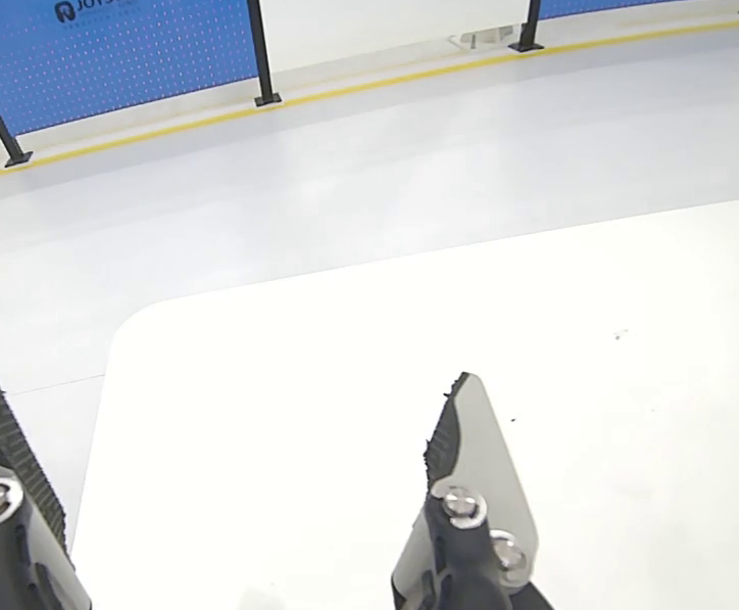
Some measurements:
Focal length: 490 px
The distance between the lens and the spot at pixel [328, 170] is 7.4 feet.
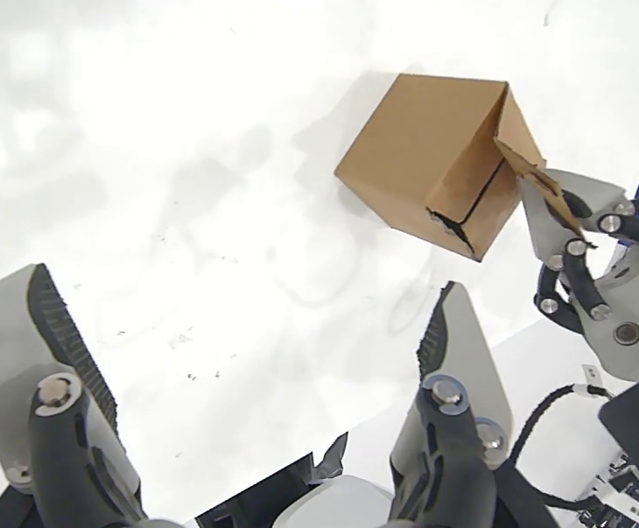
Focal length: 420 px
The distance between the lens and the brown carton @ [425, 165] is 0.8 feet.
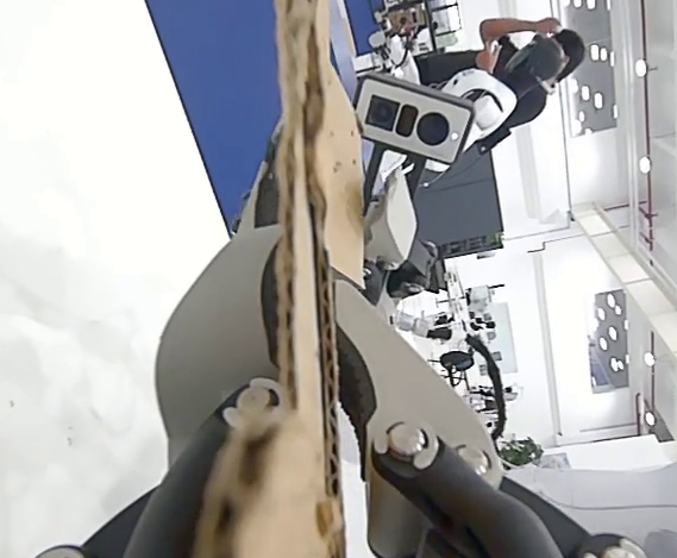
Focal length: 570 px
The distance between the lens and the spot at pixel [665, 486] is 1.5 feet.
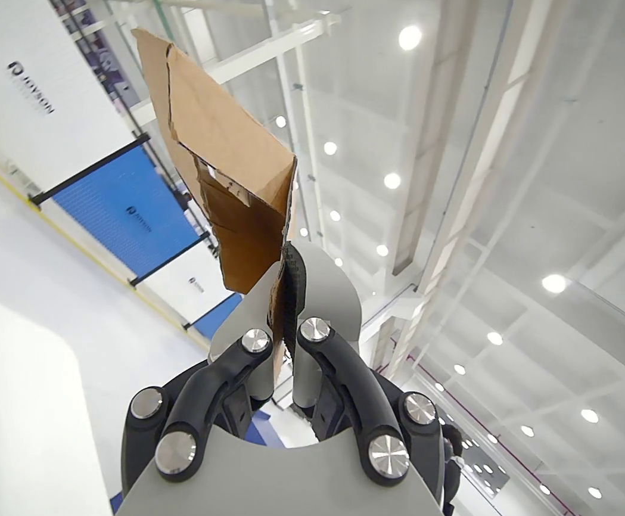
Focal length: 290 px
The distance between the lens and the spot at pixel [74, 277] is 7.2 feet.
